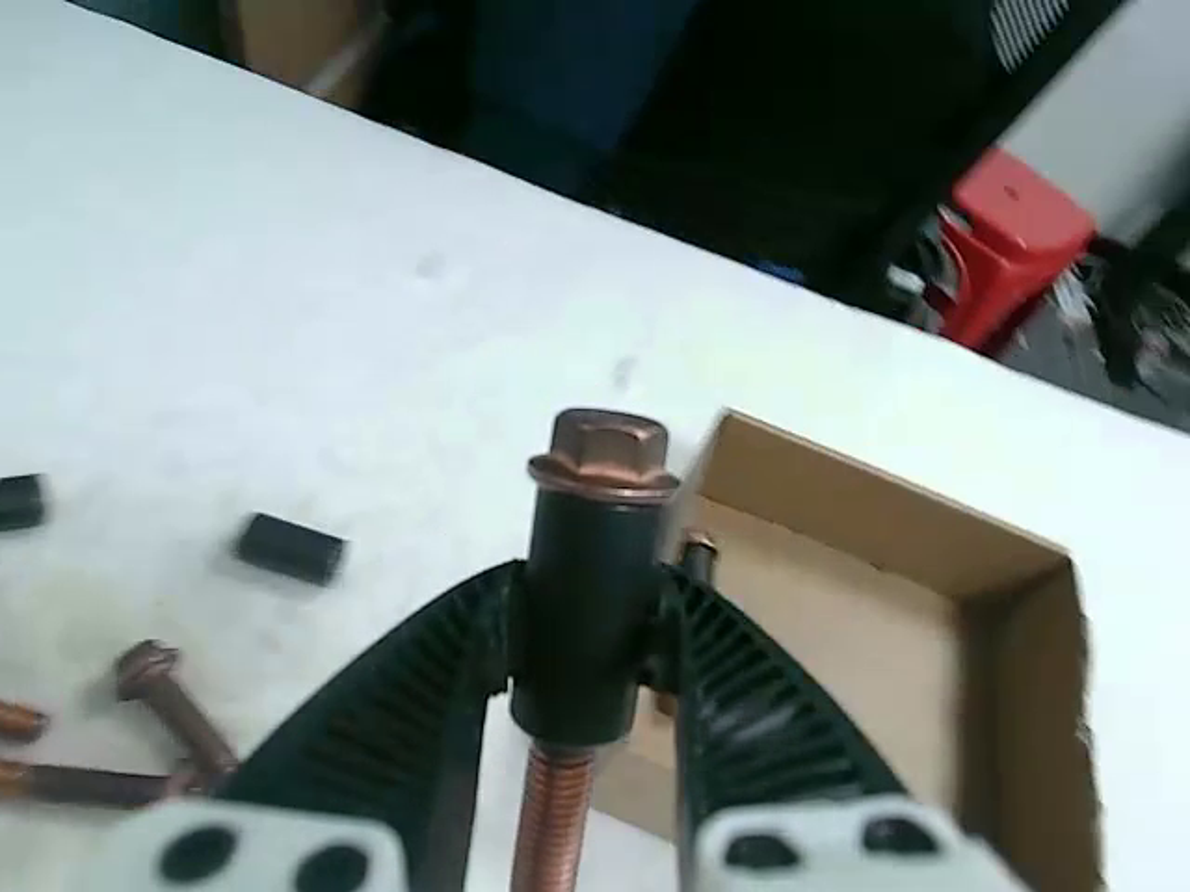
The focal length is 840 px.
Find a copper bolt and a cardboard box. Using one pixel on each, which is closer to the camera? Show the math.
Copper bolt: at (145, 679), depth ≈ 24.5 cm
Cardboard box: at (932, 614), depth ≈ 35.1 cm
Compare the depths: 24.5 < 35.1
Closer: copper bolt
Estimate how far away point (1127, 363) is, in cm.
175.4
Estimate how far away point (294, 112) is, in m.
0.47
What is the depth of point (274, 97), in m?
0.47
